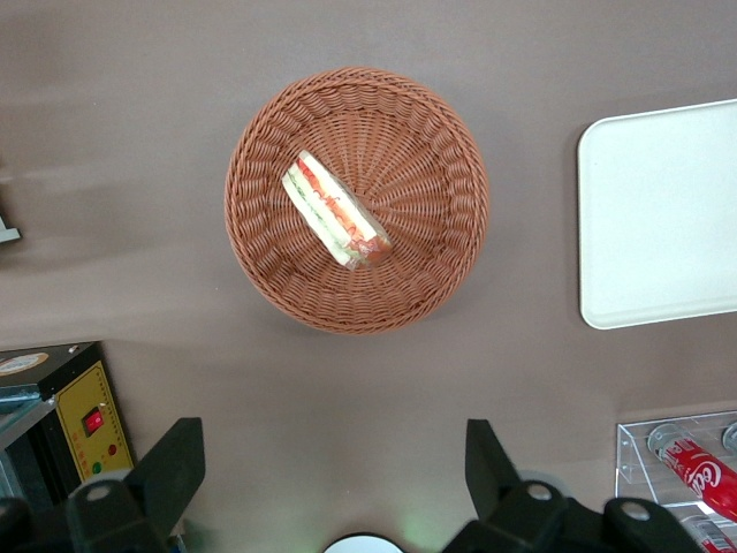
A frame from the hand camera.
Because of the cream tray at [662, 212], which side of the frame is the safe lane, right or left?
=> Left.
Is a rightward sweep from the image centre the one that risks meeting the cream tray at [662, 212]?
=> Yes.
